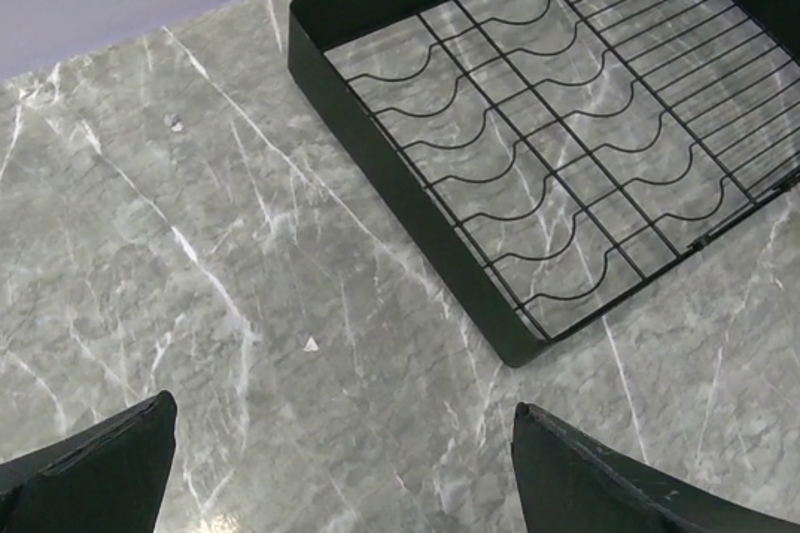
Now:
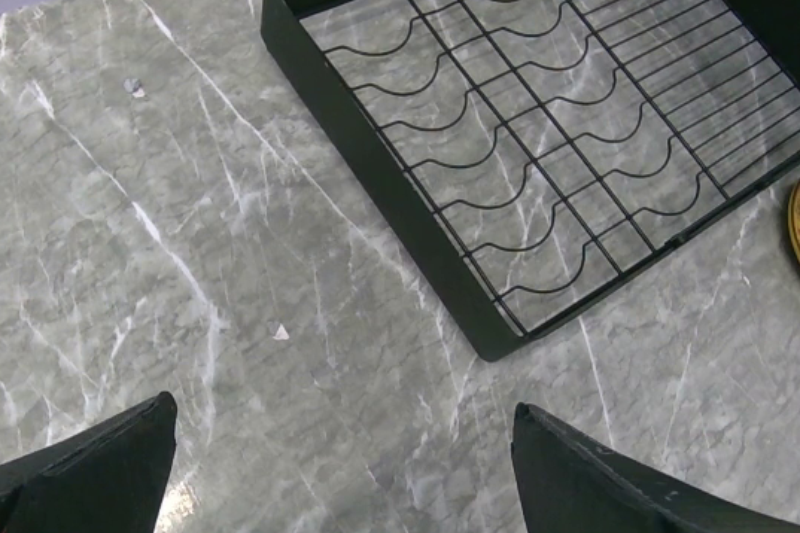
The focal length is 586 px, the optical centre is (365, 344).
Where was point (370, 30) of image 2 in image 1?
[391, 58]
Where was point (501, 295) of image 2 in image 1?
[523, 303]
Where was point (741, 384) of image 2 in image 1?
[777, 388]
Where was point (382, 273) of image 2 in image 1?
[407, 285]
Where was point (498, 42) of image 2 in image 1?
[515, 62]
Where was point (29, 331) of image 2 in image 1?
[77, 347]
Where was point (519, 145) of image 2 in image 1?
[538, 159]
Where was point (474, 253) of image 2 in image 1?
[496, 264]
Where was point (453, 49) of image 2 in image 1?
[472, 71]
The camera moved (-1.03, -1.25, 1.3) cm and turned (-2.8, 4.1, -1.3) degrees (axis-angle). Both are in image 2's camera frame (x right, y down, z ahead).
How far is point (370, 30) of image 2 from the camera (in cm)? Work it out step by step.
In image 1: (391, 58)
Lens distortion: small
Corrected for the turn = (391, 58) rotated by (2.8, -4.1, 1.3) degrees = (356, 22)
Shift in x = 356 - 370 = -14 px
Pixels from centre = 356 - 365 = -9 px
Depth = (focal length * move right - pixels from centre * move ahead) / shift = (586 * (-1.03) - (-9) * 1.3) / (-14) = (-603.58 - (-11.7)) / (-14) = -591.88 / (-14) = 42.3 cm
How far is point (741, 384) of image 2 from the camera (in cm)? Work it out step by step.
In image 1: (777, 388)
Lens distortion: small
Corrected for the turn = (777, 388) rotated by (2.8, -4.1, 1.3) degrees = (716, 366)
Shift in x = 716 - 741 = -25 px
Pixels from centre = 716 - 365 = 351 px
Depth = (focal length * move right - pixels from centre * move ahead) / shift = (586 * (-1.03) - 351 * 1.3) / (-25) = (-603.58 - 456.3) / (-25) = -1059.88 / (-25) = 42.4 cm
